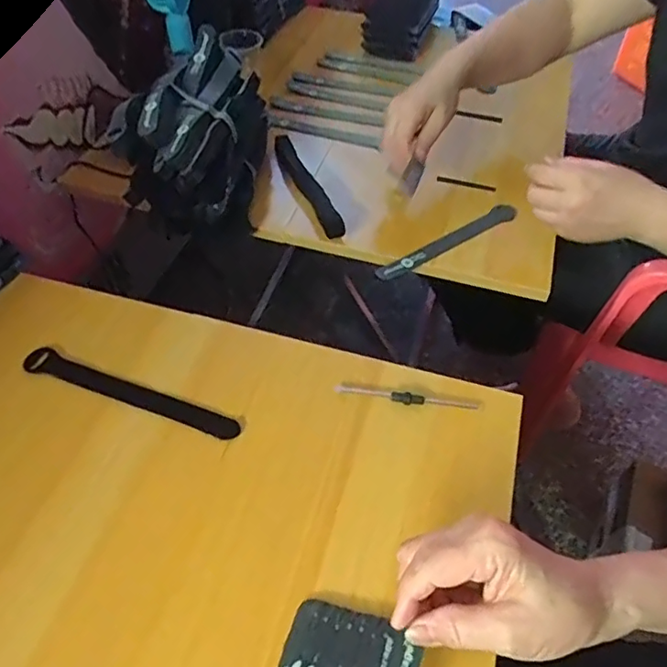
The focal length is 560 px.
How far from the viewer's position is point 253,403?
45.5 centimetres

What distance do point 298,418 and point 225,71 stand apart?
0.422m

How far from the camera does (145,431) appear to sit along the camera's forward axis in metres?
0.429

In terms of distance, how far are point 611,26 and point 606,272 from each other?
0.336m

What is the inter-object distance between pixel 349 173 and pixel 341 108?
0.487 ft

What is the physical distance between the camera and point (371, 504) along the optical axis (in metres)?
0.410

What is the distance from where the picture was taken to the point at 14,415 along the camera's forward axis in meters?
0.439

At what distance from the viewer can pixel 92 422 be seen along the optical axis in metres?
0.431

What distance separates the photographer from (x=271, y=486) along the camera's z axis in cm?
41.2

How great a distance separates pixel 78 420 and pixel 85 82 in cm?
49.1

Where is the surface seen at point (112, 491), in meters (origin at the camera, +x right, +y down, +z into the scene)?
(-0.158, 0.113, 0.401)

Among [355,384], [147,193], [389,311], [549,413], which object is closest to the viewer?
[355,384]

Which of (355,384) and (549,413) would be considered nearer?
(355,384)

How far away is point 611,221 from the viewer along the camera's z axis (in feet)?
1.747

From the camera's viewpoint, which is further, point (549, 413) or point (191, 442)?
point (549, 413)

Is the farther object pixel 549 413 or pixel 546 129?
pixel 549 413

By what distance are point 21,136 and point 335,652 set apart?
642 mm

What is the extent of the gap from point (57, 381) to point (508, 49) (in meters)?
0.690

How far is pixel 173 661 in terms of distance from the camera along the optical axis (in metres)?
0.343

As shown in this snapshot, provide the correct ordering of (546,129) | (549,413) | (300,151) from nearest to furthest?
(300,151), (546,129), (549,413)

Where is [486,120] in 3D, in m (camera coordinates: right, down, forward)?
(0.219, -0.305, 0.802)

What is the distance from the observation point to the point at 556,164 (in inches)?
21.29

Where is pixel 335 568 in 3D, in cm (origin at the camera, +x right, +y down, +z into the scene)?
(0.2, 15.8, 37.7)
